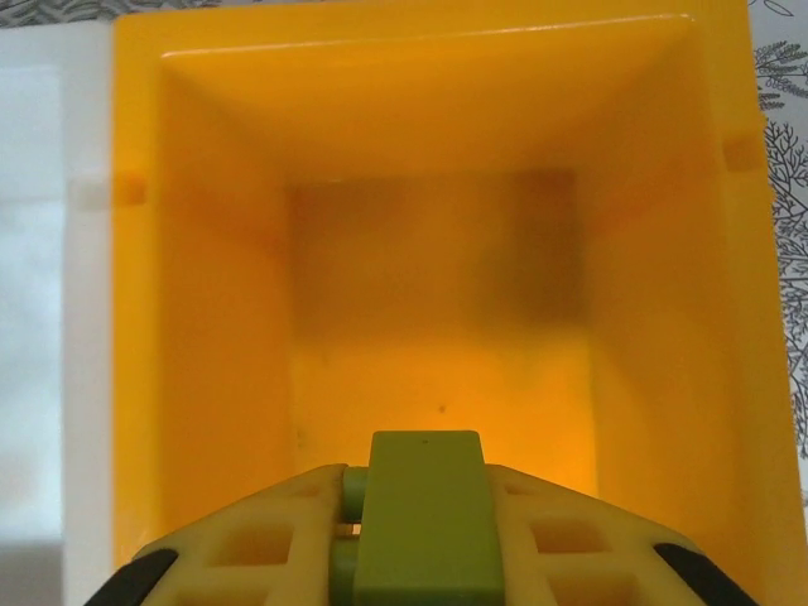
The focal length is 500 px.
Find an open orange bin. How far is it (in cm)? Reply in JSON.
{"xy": [202, 379], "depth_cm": 10.3}
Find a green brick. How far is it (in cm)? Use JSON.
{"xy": [419, 530], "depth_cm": 6.4}
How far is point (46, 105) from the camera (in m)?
0.111
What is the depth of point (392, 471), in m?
0.075
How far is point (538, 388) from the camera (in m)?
0.159
